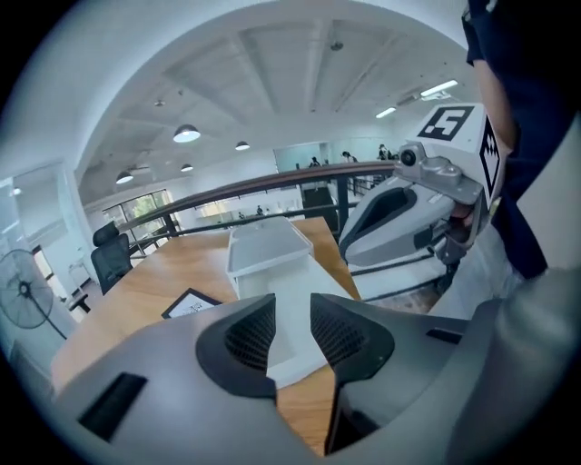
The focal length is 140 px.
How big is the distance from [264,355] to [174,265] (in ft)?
1.960

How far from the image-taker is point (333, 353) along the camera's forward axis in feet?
0.229

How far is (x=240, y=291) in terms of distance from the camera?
236 mm

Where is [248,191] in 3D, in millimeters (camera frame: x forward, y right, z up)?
(744, -243, 218)

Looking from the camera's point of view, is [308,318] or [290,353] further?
[308,318]

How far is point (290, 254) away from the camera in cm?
29.3

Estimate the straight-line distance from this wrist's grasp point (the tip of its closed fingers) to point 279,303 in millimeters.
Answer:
183

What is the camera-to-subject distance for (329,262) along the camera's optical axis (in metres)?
0.386

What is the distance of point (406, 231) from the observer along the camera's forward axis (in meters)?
0.082

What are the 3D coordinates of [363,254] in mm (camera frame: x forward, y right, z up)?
(98, 56, -20)

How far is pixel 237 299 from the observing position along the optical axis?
0.286 meters

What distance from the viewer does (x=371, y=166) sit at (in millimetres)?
662

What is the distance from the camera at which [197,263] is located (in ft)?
1.475

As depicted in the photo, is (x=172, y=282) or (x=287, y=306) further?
(x=172, y=282)

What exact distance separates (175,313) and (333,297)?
37.8cm

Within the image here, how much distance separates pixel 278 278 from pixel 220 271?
8.35 inches

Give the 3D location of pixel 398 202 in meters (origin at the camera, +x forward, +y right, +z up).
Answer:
(0.122, 0.114, 0.028)

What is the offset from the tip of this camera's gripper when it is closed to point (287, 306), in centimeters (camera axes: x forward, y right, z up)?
(14.4, -1.5, -10.2)

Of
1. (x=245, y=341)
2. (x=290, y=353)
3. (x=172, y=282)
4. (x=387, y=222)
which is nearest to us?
(x=245, y=341)

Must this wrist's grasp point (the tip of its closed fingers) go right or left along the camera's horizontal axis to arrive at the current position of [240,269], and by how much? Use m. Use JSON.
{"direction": "left", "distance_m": 0.111}

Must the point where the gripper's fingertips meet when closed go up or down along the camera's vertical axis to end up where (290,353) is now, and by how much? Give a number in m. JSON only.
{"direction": "down", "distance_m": 0.144}

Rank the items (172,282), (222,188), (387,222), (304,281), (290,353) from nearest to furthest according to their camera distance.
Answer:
(387,222) → (290,353) → (304,281) → (172,282) → (222,188)

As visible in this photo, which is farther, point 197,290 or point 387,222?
point 197,290

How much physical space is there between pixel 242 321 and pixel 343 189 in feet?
2.607

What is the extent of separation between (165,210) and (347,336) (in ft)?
4.038

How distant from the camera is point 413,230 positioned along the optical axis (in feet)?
0.259

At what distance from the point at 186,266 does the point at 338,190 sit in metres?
0.819
